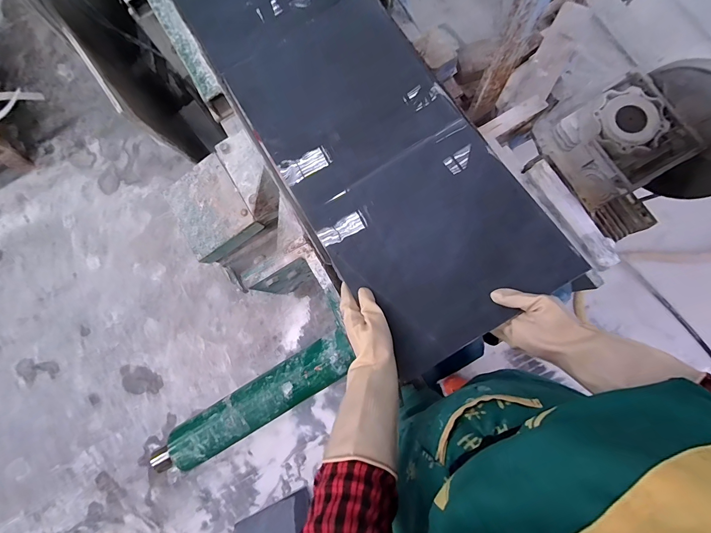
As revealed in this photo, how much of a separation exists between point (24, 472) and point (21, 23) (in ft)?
6.402

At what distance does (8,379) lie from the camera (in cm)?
127.3

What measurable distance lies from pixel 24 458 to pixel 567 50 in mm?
2133

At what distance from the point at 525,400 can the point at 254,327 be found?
1103 mm

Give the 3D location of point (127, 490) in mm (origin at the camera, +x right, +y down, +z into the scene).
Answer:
(-841, 826, 1182)

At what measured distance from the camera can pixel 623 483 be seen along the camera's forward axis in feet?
0.622

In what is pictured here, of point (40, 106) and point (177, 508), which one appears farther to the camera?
point (40, 106)

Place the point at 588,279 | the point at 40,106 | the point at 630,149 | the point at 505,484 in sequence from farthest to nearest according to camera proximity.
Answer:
the point at 40,106, the point at 588,279, the point at 630,149, the point at 505,484

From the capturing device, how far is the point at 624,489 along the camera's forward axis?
188 millimetres

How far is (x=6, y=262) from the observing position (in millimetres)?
1354

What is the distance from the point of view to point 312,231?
531mm

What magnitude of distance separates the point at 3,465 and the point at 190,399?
70.8 centimetres

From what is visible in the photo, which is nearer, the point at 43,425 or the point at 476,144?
the point at 476,144

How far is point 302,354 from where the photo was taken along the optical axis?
0.625 meters

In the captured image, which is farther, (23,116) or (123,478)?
(23,116)

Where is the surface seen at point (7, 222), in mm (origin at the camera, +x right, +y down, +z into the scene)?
(-1521, -190, 1390)

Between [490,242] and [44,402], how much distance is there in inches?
68.93

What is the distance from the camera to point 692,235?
50.50 inches

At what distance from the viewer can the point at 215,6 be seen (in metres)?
0.609

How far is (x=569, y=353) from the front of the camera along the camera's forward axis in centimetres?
39.8

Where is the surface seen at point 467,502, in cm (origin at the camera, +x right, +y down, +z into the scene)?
(7.9, 16.7, 23.0)

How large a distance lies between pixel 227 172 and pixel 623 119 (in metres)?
0.901

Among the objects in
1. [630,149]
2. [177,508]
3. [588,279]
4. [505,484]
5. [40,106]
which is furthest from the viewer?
[40,106]
